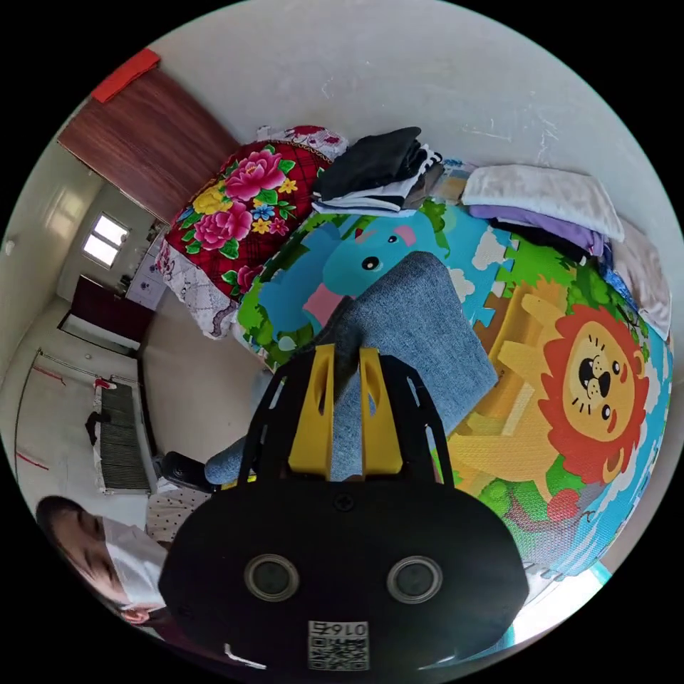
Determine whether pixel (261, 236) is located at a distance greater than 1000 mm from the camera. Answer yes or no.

no

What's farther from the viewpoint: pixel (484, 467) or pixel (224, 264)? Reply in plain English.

It's pixel (224, 264).

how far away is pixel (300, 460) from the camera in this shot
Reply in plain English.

60 mm, roughly.

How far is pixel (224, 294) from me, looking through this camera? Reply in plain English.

About 634 mm.

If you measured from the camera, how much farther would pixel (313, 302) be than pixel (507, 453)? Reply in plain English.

About 297 mm further away.

